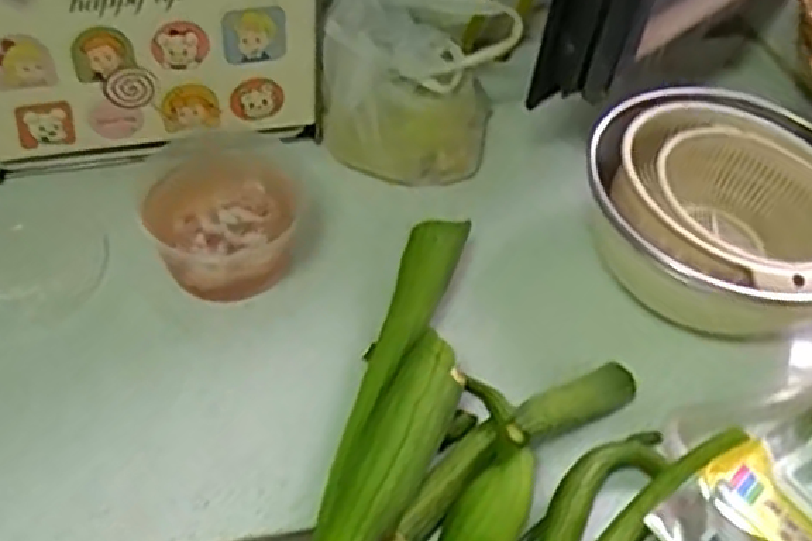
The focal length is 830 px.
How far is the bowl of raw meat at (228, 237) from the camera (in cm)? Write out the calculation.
Endpoints: (140, 214), (298, 214)
Physical size ≈ 15.5 cm
Apparent size = 298 − 140 = 158 px
Depth = focal length × physical size / apparent size = 830 × 15.5 / 158 = 81.4 cm
